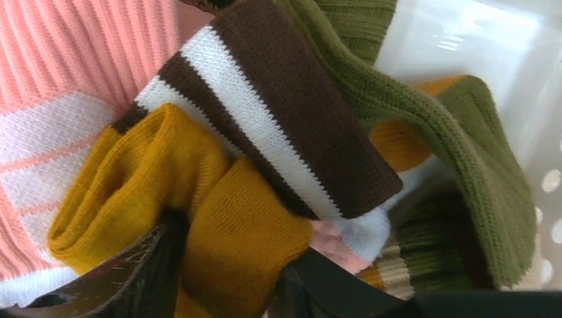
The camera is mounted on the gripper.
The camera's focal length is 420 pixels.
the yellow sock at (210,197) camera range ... 10 cm.
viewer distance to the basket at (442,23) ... 17 cm.
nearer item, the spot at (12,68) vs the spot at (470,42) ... The spot at (12,68).
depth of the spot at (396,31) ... 17 cm.
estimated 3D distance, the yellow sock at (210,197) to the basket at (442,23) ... 12 cm.
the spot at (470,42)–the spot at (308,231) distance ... 11 cm.
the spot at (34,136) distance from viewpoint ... 10 cm.
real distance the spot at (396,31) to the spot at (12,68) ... 14 cm.
